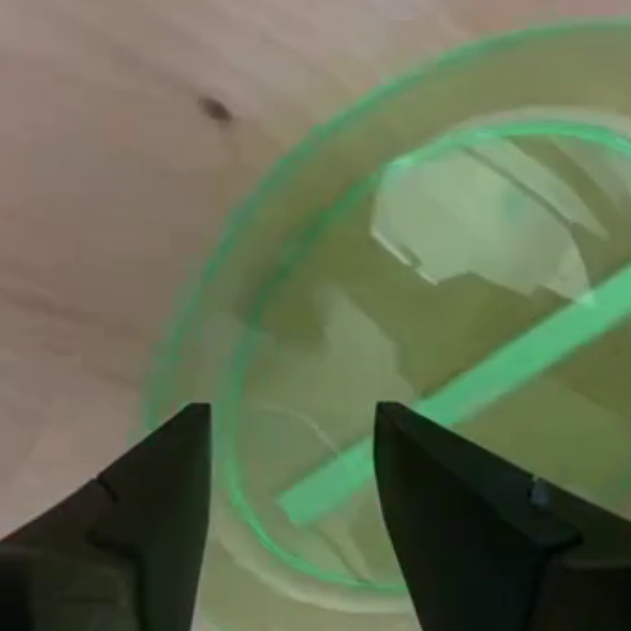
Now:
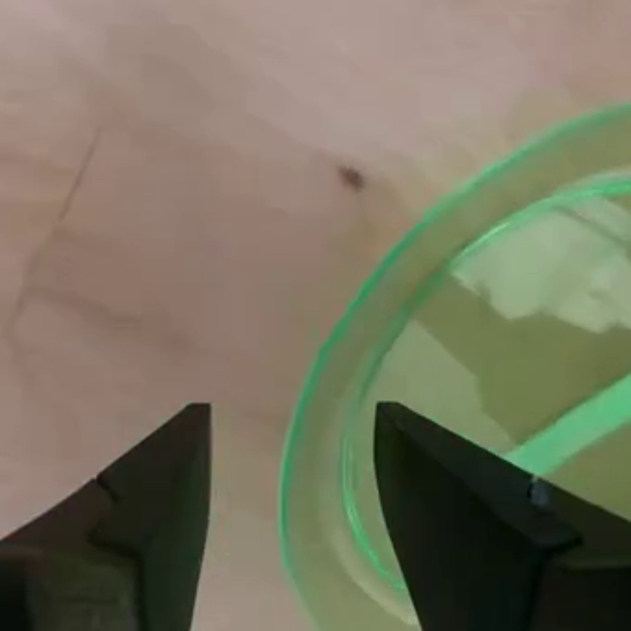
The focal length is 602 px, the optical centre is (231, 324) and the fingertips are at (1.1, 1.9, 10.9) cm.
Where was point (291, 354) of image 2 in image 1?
[154, 307]
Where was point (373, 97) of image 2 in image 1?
[236, 16]
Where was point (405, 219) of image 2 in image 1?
[275, 157]
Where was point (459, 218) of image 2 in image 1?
[339, 158]
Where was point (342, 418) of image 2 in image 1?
[213, 375]
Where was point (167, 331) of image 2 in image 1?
[4, 282]
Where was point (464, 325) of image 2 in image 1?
[355, 274]
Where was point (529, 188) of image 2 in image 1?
[414, 127]
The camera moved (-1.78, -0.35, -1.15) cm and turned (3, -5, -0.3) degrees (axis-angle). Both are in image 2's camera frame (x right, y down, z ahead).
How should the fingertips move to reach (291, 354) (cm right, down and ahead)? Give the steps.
In image 1: (154, 307)
Lens distortion: small
With the camera's turn undone = (154, 307) rotated by (-3, 5, 0.3) degrees = (207, 338)
Shift in x = 207 - 291 = -84 px
Pixels from centre = 207 - 231 = -24 px
Depth = (focal length * move right - pixels from centre * move ahead) / shift = (602 * (-1.78) - (-24) * (-1.15)) / (-84) = (-1071.56 - 27.6) / (-84) = -1099.16 / (-84) = 13.1 cm
Right of the camera = (x - centre x) * depth / focal length = (291 - 231) * 13.1 / 602 = 1.3 cm
Down from the camera = (y - centre y) * depth / focal length = (354 - 324) * 13.1 / 602 = 0.7 cm
Offset = (right, down, depth) - fingertips = (1.3, 0.7, 13.1) - (1.1, 1.9, 10.9) = (0.2, -1.2, 2.2) cm
Is that point where the fingertips would close? no
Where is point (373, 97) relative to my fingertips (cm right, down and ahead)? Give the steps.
In image 1: (236, 16)
Lens distortion: small
With the camera's turn undone = (236, 16) rotated by (-3, 5, 0.3) degrees = (289, 54)
Shift in x = 289 - 373 = -84 px
Pixels from centre = 289 - 231 = 58 px
Depth = (focal length * move right - pixels from centre * move ahead) / shift = (602 * (-1.78) - 58 * (-1.15)) / (-84) = (-1071.56 - (-66.7)) / (-84) = -1004.86 / (-84) = 12.0 cm
Right of the camera = (x - centre x) * depth / focal length = (373 - 231) * 12.0 / 602 = 2.8 cm
Down from the camera = (y - centre y) * depth / focal length = (97 - 324) * 12.0 / 602 = -4.5 cm
Offset = (right, down, depth) - fingertips = (2.8, -4.5, 12.0) - (1.1, 1.9, 10.9) = (1.7, -6.4, 1.1) cm
Is that point where the fingertips would close? no
